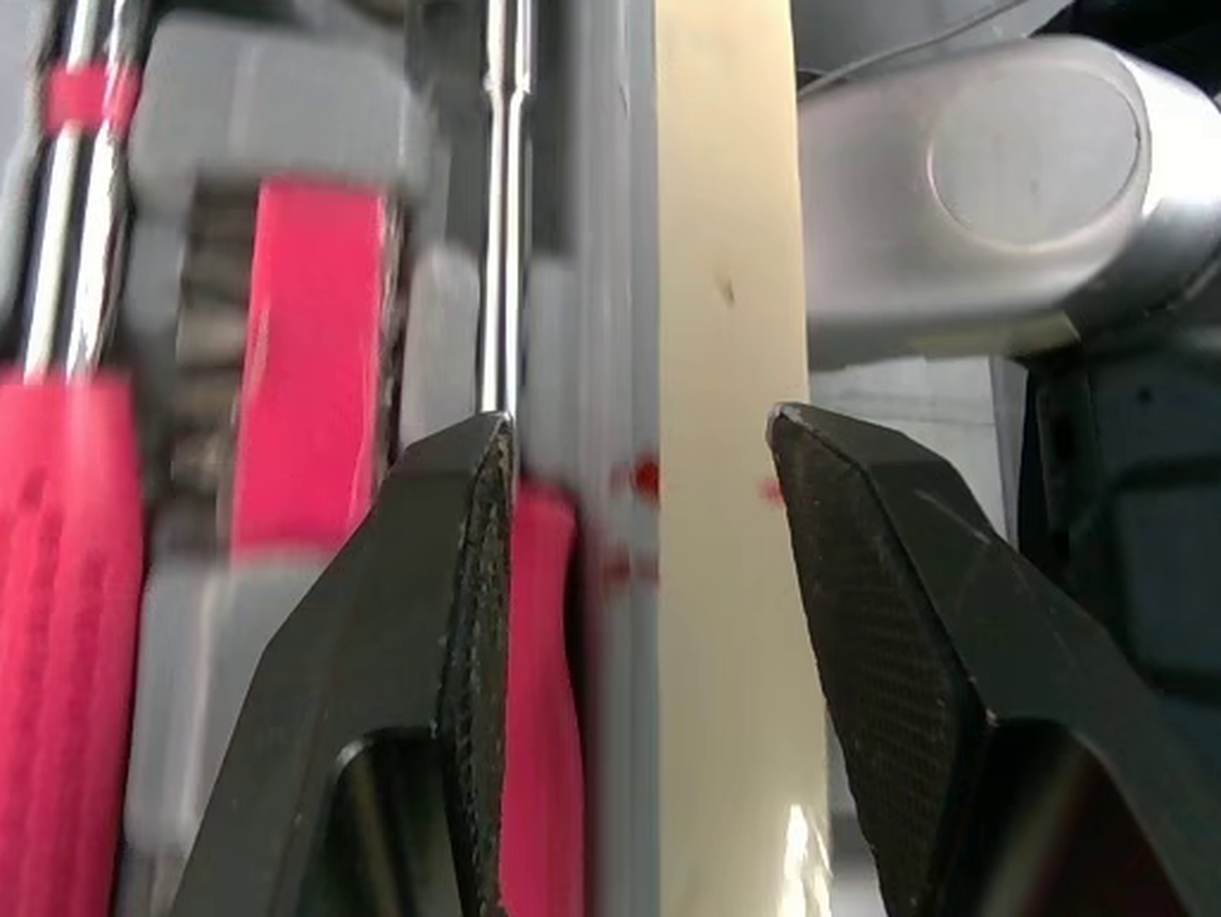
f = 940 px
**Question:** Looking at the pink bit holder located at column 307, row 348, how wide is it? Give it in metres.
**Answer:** About 0.016 metres

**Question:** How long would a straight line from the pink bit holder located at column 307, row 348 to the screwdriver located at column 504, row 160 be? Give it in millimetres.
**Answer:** About 38 millimetres

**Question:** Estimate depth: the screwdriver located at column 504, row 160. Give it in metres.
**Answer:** About 0.129 metres

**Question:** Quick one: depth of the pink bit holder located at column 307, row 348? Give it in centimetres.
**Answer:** About 11.3 centimetres

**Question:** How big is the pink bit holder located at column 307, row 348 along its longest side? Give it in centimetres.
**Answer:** About 4.5 centimetres

